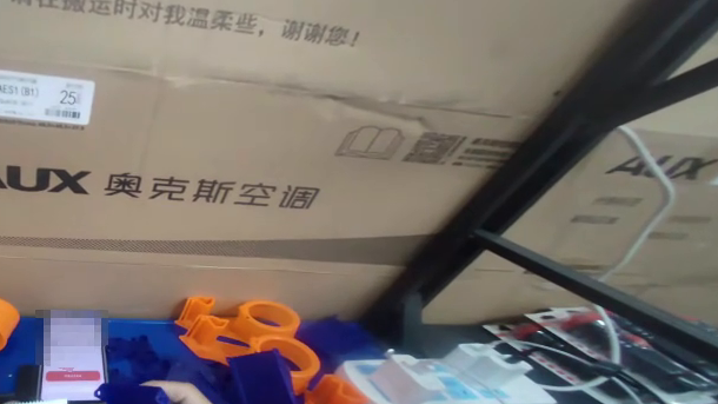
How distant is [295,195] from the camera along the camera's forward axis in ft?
1.544

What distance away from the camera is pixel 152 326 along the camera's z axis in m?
0.452

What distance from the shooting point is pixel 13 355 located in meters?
0.301

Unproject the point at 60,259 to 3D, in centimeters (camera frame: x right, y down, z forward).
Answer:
(-30.2, 8.5, 35.4)

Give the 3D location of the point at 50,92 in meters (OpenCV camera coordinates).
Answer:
(-0.223, -0.131, 0.257)

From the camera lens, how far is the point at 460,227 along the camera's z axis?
2.003 ft

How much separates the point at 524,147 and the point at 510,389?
0.370 metres

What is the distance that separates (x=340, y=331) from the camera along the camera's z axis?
662 mm

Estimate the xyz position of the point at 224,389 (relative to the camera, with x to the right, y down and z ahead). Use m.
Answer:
(-0.115, 0.270, 0.403)

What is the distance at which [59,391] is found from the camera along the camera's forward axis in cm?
29.2

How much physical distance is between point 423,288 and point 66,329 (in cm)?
48.4

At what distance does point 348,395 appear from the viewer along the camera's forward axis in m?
0.446

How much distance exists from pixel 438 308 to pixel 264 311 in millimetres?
293

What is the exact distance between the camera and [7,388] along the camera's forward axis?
0.873 feet

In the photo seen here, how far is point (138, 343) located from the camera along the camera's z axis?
1.344 feet
